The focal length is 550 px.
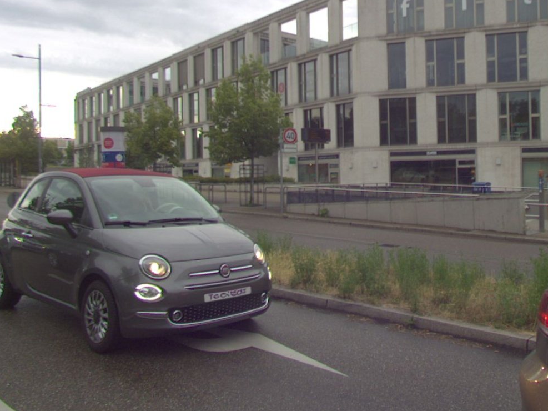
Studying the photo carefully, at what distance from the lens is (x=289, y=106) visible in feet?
156

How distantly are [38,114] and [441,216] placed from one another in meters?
33.9

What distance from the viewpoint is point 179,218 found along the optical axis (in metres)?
5.35

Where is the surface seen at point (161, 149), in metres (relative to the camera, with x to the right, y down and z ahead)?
(-5.79, -2.87, 29.88)

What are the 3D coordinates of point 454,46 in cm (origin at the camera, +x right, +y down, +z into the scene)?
(1266, -1081, 3709)

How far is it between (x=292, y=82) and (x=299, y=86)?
28.3 inches

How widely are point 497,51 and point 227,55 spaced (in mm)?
28552

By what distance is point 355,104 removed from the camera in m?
40.3

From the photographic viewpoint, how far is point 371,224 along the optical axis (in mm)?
17597

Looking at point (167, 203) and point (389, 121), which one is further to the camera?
point (389, 121)

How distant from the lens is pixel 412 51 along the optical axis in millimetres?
37976

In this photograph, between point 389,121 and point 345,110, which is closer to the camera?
point 389,121

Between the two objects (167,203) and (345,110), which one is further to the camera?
(345,110)

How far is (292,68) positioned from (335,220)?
3004cm

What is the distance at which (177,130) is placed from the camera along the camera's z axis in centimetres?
3122

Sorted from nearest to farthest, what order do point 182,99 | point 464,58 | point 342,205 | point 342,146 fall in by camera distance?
1. point 342,205
2. point 464,58
3. point 342,146
4. point 182,99

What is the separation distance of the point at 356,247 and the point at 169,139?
1935 centimetres

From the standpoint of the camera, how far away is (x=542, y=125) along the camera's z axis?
34.7m

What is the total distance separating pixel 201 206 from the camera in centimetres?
606

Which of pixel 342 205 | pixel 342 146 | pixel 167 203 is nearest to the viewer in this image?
pixel 167 203

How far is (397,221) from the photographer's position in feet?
57.3

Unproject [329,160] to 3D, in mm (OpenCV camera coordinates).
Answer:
(4374, -3442, 43019)

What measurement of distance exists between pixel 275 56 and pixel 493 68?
65.8ft
